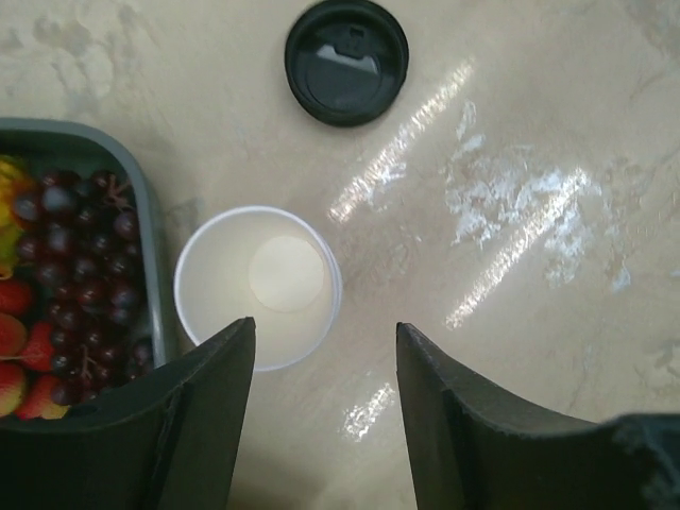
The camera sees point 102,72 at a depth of 340 mm.
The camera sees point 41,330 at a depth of 315 mm.
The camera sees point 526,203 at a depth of 343 mm.
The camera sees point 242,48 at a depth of 339 mm.
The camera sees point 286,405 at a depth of 352 mm.
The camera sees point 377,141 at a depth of 342 mm.
